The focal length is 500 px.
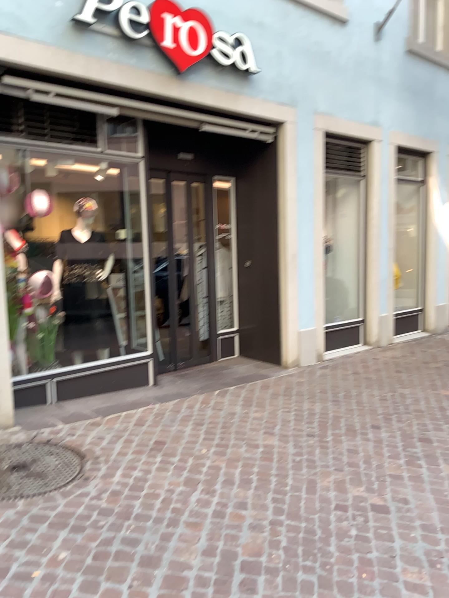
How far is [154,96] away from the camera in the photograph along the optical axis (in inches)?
164

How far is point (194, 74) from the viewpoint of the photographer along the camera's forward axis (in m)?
4.39

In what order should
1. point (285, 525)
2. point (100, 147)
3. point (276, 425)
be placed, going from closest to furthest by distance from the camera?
point (285, 525), point (276, 425), point (100, 147)

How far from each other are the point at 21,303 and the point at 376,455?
318 cm

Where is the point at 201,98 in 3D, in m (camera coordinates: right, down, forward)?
(-0.22, -1.78, 4.44)

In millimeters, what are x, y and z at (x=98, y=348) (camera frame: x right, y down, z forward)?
(-1183, 473, 4629)

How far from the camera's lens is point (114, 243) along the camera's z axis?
4.90 metres

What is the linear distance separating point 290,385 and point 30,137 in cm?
311

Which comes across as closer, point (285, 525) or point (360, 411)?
point (285, 525)

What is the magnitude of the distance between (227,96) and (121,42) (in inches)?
43.8

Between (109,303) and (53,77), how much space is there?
202 cm

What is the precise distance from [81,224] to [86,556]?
317cm

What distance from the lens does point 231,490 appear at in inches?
107

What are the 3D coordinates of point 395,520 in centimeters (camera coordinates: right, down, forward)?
(87, 114, 254)

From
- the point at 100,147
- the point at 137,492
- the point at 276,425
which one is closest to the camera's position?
the point at 137,492

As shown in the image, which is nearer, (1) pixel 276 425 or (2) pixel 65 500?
(2) pixel 65 500

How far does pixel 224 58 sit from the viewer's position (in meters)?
4.58

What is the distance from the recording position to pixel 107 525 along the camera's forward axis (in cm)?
234

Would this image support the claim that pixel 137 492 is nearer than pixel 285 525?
No

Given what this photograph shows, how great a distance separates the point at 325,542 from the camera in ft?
7.63

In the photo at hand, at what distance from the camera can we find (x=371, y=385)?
480 cm

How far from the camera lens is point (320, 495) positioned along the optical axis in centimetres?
273

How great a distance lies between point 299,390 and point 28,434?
2.38 metres
